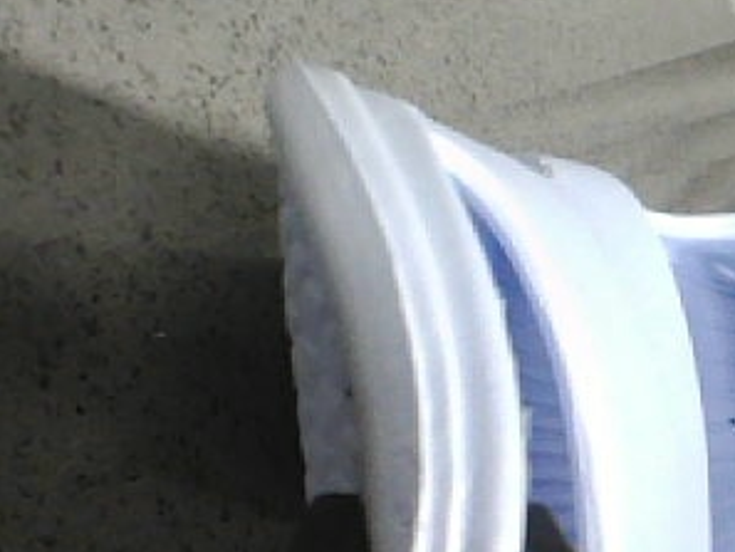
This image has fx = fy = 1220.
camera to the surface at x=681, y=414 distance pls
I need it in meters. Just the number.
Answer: 0.178
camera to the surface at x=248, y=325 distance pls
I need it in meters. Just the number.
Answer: 0.250
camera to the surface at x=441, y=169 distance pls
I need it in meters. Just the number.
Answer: 0.117
